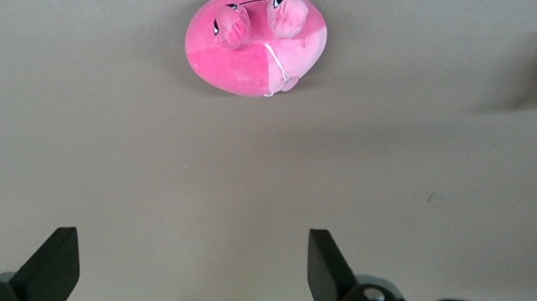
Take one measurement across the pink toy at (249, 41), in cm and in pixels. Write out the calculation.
Real span ≈ 18.6 cm
Edge pixels: (185, 41), (325, 41)
Span in the image = 325 − 185 = 140 px
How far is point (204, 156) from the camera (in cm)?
65.3
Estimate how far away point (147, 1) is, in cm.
60.9
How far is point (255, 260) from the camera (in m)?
0.687
